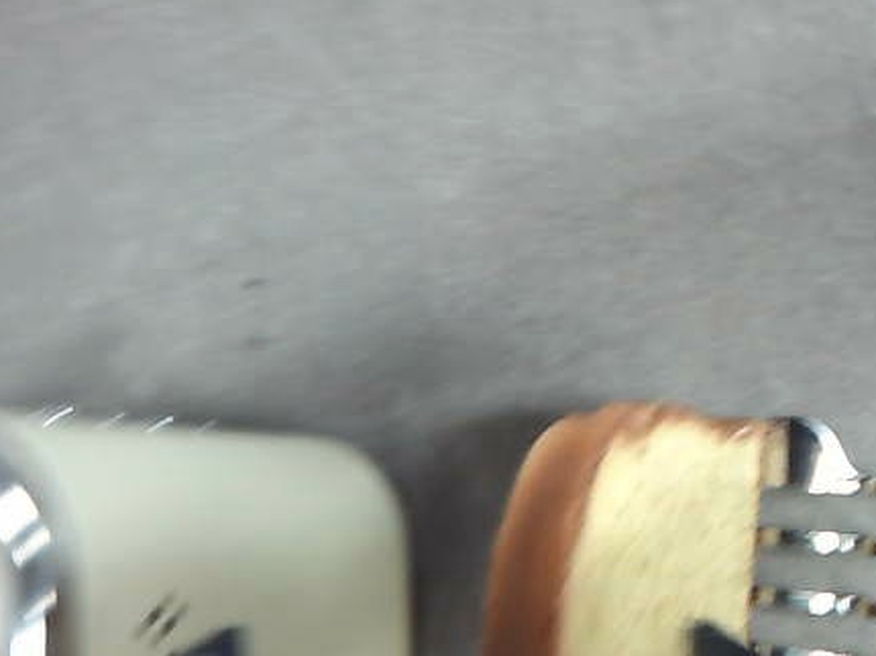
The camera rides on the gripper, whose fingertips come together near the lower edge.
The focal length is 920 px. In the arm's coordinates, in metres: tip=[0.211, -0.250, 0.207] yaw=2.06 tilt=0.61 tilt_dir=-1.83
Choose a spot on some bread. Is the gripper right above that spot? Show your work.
Bread: pixel (632, 650)
Where the gripper would land: (464, 652)
Gap right in the picture ≈ -0.005 m (measured parallel to the ground, though from here the point appears right of the landing spot)
Gap up in the picture ≈ -0.013 m
Picture right, in the arm's axes = (cos(yaw), sin(yaw)) = (cos(2.06), sin(2.06)) = (-0.470, 0.883)
Picture up, in the arm's axes = (-sin(yaw), cos(yaw)) = (-0.883, -0.470)
Move = gap right × picture right + gap up × picture up = -0.005 × (-0.470, 0.883) + (-0.013) × (-0.883, -0.470) = (0.014, 0.002) m
Goal = tip + move = (0.211, -0.250) + (0.014, 0.002) = (0.225, -0.248) m
Length of the move = √(0.014² + 0.002²) = 0.014 m
Lined up (within 0.02 m)? 0.014 < 0.02, so yes
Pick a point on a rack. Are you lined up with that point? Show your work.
Rack: pixel (846, 567)
Where the gripper would land: (464, 652)
Gap right in the picture ≈ 0.033 m
Gap up in the picture ≈ 0.000 m
Picture right, in the arm's axes = (cos(yaw), sin(yaw)) = (cos(2.06), sin(2.06)) = (-0.470, 0.883)
Picture up, in the arm's axes = (-sin(yaw), cos(yaw)) = (-0.883, -0.470)
Move = gap right × picture right + gap up × picture up = 0.033 × (-0.470, 0.883) + 0.000 × (-0.883, -0.470) = (-0.016, 0.029) m
Goal = tip + move = (0.211, -0.250) + (-0.016, 0.029) = (0.195, -0.221) m
Length of the move = √((-0.016)² + 0.029²) = 0.033 m
Lined up (within 0.02 m)? 0.033 ≥ 0.02, so no
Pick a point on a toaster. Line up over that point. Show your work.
Toaster: pixel (249, 589)
Where the gripper would land: (464, 652)
Gap right in the picture ≈ -0.103 m
Gap up in the picture ≈ 0.000 m
Picture right, in the arm's axes = (cos(yaw), sin(yaw)) = (cos(2.06), sin(2.06)) = (-0.470, 0.883)
Picture up, in the arm's axes = (-sin(yaw), cos(yaw)) = (-0.883, -0.470)
Move = gap right × picture right + gap up × picture up = -0.103 × (-0.470, 0.883) + 0.000 × (-0.883, -0.470) = (0.048, -0.091) m
Goal = tip + move = (0.211, -0.250) + (0.048, -0.091) = (0.259, -0.341) m
Length of the move = √(0.048² + (-0.091)²) = 0.103 m
Lined up already (within 0.02 m)? 0.103 ≥ 0.02, so no
